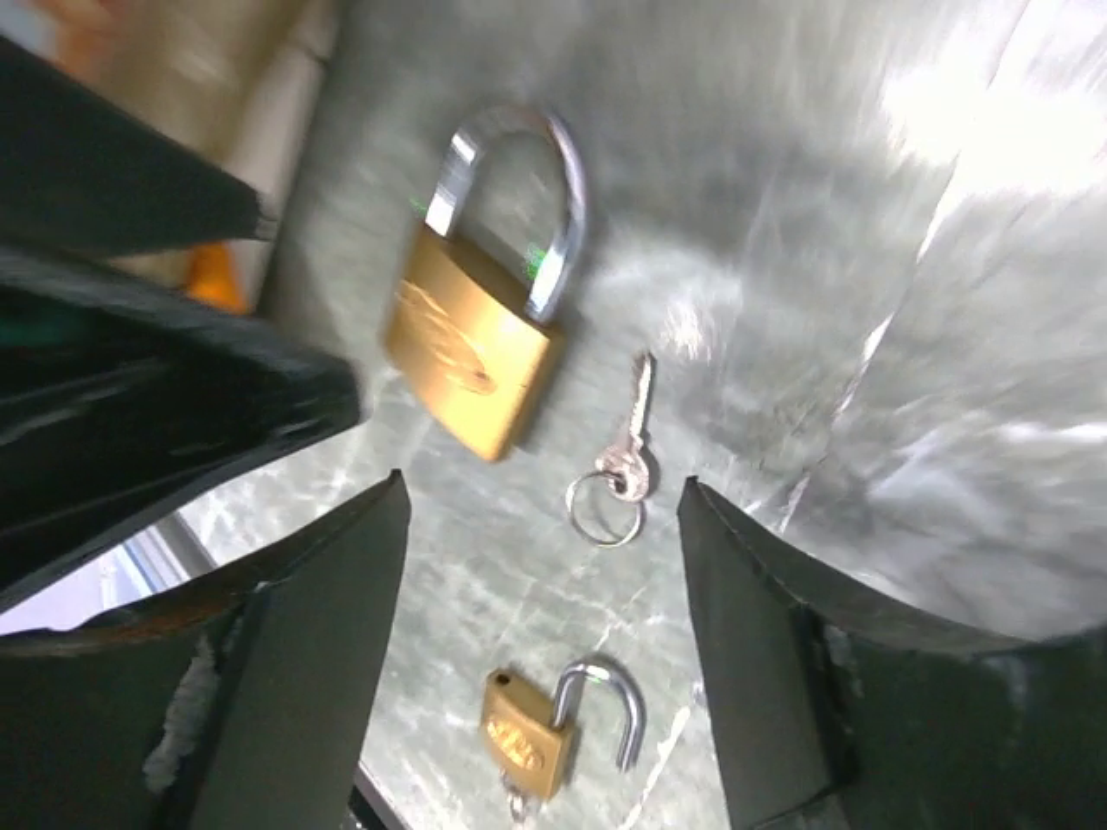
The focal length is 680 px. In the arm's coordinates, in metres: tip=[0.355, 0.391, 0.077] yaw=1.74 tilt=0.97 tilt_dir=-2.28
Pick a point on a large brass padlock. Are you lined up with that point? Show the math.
Large brass padlock: at (471, 346)
Spot straight below the gripper: (671, 454)
Gap right in the picture ≈ -0.060 m
Gap up in the picture ≈ 0.028 m
Picture right, in the arm's axes = (cos(yaw), sin(yaw)) = (cos(1.74), sin(1.74)) = (-0.168, 0.986)
Picture up, in the arm's axes = (-sin(yaw), cos(yaw)) = (-0.986, -0.168)
Move = gap right × picture right + gap up × picture up = -0.060 × (-0.168, 0.986) + 0.028 × (-0.986, -0.168) = (-0.018, -0.064) m
New position = tip + move = (0.355, 0.391) + (-0.018, -0.064) = (0.337, 0.327) m
Length of the move = √((-0.018)² + (-0.064)²) = 0.066 m
Lined up (within 0.02 m)? 0.066 ≥ 0.02, so no
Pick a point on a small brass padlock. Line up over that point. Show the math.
Small brass padlock: at (540, 740)
Spot straight below the gripper: (671, 454)
Gap right in the picture ≈ -0.046 m
Gap up in the picture ≈ -0.107 m
Picture right, in the arm's axes = (cos(yaw), sin(yaw)) = (cos(1.74), sin(1.74)) = (-0.168, 0.986)
Picture up, in the arm's axes = (-sin(yaw), cos(yaw)) = (-0.986, -0.168)
Move = gap right × picture right + gap up × picture up = -0.046 × (-0.168, 0.986) + (-0.107) × (-0.986, -0.168) = (0.113, -0.027) m
New position = tip + move = (0.355, 0.391) + (0.113, -0.027) = (0.468, 0.364) m
Length of the move = √(0.113² + (-0.027)²) = 0.116 m
Lined up before moving (within 0.02 m)? 0.116 ≥ 0.02, so no
